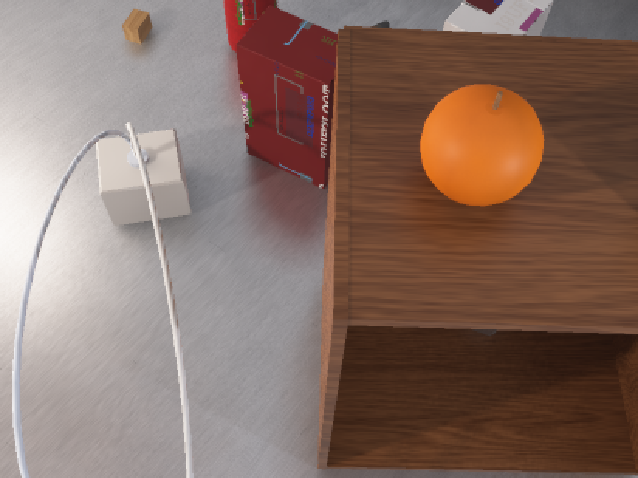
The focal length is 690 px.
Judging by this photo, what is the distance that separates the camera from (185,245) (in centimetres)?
71.8

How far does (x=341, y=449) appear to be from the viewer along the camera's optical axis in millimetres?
606

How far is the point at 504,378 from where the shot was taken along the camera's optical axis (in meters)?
0.643

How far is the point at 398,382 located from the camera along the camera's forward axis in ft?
2.096

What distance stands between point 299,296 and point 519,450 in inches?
9.98

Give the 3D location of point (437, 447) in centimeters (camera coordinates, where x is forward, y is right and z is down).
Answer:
(60.8, 10.6, 18.7)

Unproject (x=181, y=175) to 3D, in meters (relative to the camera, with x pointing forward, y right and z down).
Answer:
(0.689, -0.134, -0.062)

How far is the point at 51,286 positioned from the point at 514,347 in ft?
1.495

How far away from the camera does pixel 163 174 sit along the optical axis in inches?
27.09

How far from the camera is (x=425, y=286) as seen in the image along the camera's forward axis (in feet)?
1.111

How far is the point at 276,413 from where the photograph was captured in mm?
629

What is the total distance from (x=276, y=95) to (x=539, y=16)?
26.0 centimetres

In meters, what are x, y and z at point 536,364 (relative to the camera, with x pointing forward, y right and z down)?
(0.651, 0.208, 0.120)

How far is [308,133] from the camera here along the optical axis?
0.692 meters

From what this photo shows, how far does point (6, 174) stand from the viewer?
0.757 m

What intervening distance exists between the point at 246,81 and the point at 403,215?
36.4 cm
